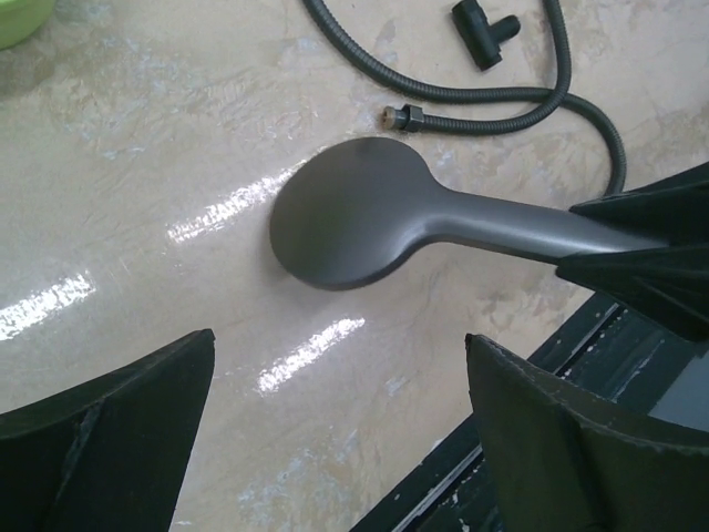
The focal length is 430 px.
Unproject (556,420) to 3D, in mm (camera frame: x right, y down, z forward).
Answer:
(37, 28, 81)

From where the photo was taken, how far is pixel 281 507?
316mm

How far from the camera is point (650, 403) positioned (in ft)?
1.584

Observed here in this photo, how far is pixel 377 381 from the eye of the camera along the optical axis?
0.354 meters

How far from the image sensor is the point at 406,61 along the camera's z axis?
38.5 cm

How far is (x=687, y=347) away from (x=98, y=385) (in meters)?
0.620

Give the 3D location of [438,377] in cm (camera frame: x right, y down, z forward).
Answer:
(6.7, 9.4, 37.8)

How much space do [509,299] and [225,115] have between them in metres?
0.298

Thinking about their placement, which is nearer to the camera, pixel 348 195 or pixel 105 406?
pixel 105 406

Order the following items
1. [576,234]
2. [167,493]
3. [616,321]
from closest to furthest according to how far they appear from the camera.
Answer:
[167,493] < [576,234] < [616,321]

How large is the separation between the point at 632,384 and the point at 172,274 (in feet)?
1.576

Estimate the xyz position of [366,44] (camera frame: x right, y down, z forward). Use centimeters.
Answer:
(0.4, -19.3, 36.9)

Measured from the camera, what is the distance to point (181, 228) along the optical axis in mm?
300

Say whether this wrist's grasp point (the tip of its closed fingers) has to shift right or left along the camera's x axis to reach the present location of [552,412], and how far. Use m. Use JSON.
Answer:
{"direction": "right", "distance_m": 0.045}

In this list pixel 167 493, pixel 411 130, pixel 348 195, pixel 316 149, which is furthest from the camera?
pixel 411 130

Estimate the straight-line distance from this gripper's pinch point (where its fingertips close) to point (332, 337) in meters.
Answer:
0.195

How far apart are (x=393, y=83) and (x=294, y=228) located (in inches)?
6.65

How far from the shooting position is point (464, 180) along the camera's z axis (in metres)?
0.403

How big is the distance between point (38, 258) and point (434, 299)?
0.292m

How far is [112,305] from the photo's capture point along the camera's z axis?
0.280m

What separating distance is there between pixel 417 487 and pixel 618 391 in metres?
0.257

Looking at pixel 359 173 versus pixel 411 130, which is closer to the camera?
pixel 359 173

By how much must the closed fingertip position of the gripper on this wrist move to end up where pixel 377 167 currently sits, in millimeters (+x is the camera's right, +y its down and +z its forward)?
(18, -89, 129)

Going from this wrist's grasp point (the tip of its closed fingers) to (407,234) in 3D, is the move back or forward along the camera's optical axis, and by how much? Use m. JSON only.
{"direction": "forward", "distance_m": 0.105}

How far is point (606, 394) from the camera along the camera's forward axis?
457 millimetres

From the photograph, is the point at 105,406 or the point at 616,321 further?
the point at 616,321

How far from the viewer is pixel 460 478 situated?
381 mm
